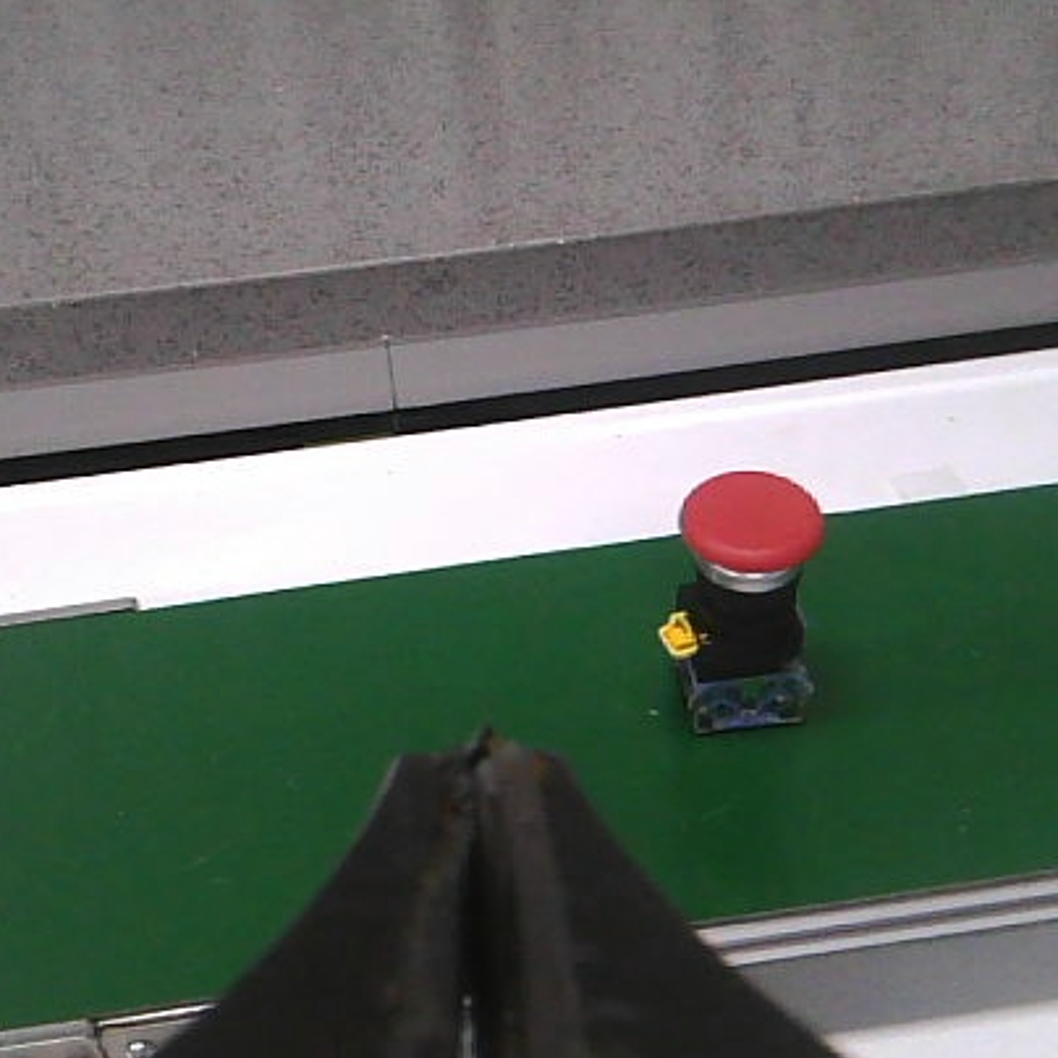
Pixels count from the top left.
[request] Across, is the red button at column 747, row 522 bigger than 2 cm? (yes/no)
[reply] Yes.
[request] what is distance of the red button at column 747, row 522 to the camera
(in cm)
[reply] ~35.6 cm.
